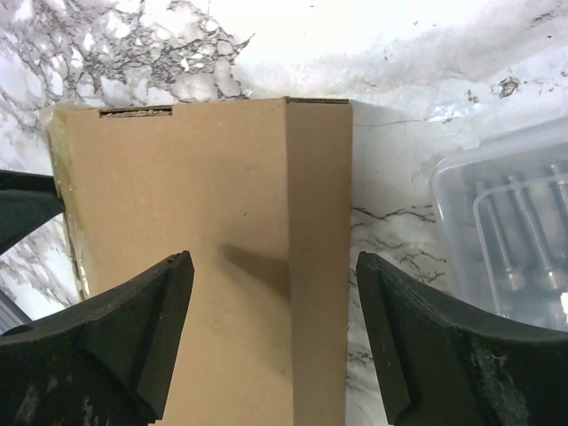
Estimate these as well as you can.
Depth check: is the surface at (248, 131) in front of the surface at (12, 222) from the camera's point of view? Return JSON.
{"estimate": true}
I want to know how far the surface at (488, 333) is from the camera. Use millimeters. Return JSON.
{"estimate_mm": 62}
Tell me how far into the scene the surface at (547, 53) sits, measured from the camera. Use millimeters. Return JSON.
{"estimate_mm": 129}
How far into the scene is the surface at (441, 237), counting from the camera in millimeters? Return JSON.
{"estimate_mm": 167}
